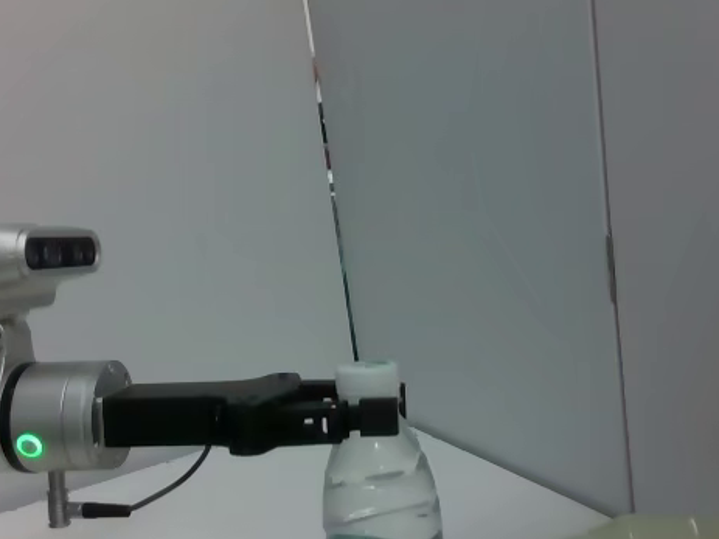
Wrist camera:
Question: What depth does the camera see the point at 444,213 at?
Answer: Close to 806 mm.

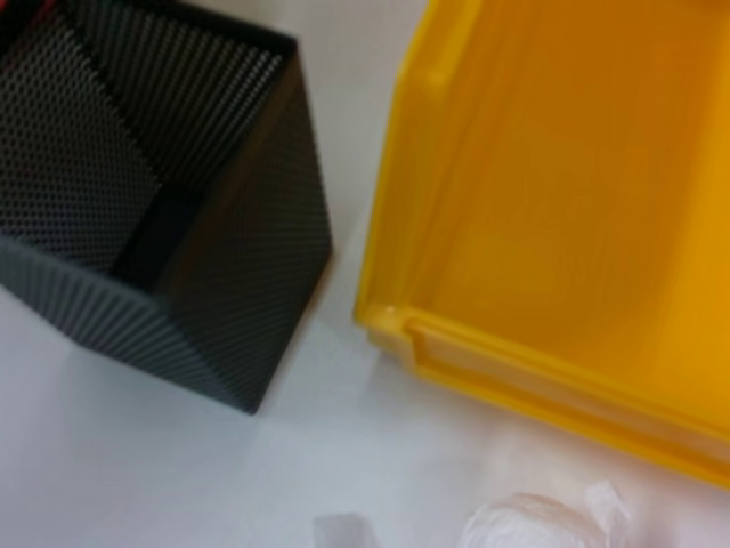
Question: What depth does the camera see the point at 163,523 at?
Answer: Close to 224 mm.

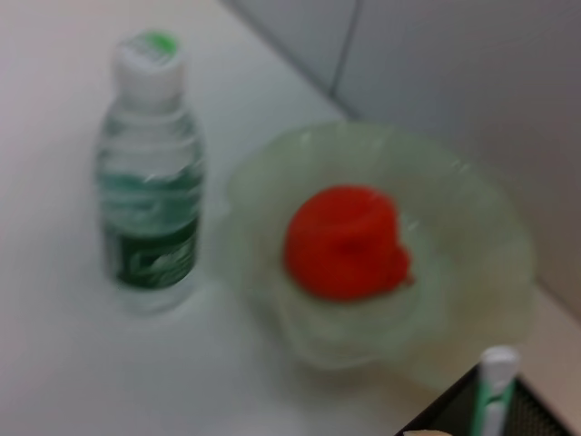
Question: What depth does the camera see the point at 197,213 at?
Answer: Close to 318 mm.

